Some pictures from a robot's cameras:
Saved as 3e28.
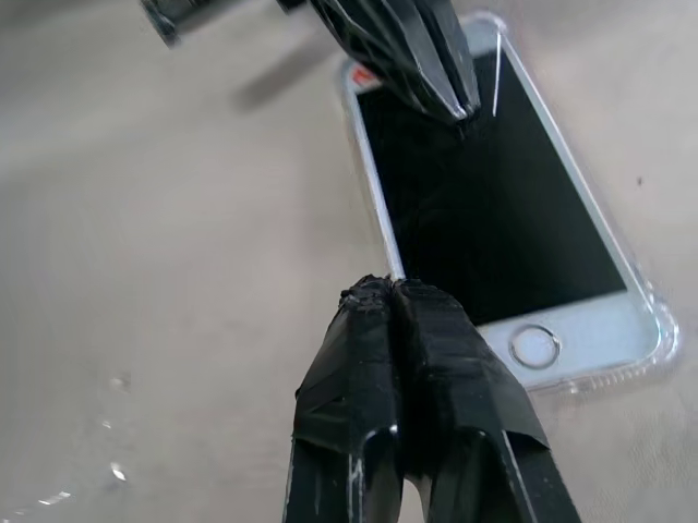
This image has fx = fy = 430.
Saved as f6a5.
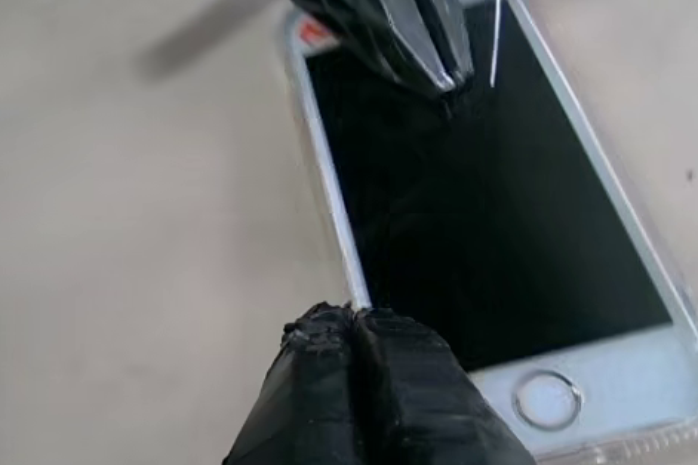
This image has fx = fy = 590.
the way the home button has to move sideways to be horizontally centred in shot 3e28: left.
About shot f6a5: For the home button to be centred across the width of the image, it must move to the left.
